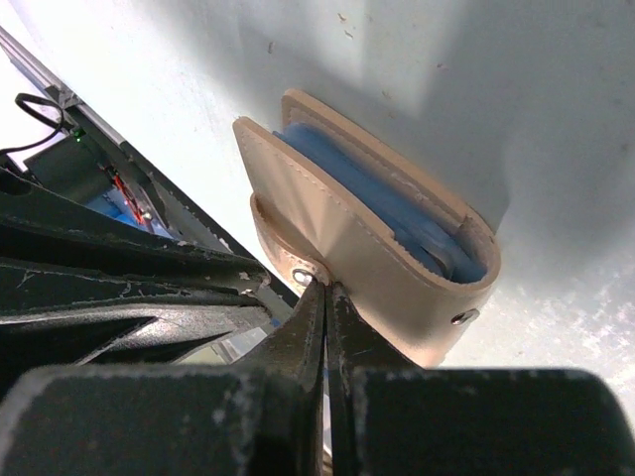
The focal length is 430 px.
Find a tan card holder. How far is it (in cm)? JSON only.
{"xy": [328, 242], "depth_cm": 12.1}
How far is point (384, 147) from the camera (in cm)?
10.1
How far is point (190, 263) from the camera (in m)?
0.135
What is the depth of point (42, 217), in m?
0.119
